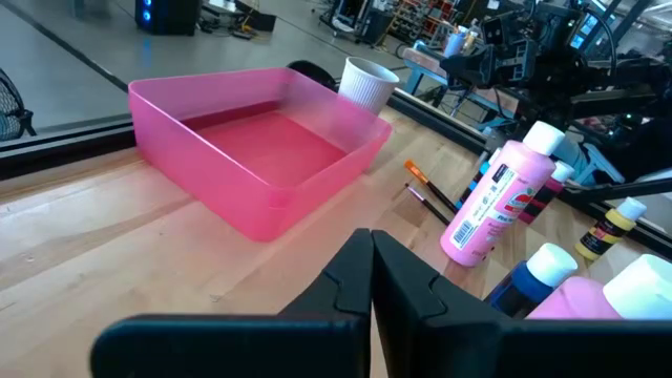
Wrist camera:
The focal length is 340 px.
Operator: Which is nearer to bumping into the top border of the picture: the pink bottle at (x=521, y=169) or the tiny blue bottle at (x=540, y=273)?
Options: the tiny blue bottle | the pink bottle
Robot: the pink bottle
Operator: Would a line sliding down from the top of the photo reach the tiny blue bottle at (x=540, y=273) before the pink bottle at (x=521, y=169)?
Options: no | yes
Robot: no
Operator: Reading the photo right to left like a line of Arabic text, do you come to the pink bottle at (x=521, y=169) after or before the photo's centre?
Options: before | after
Robot: before
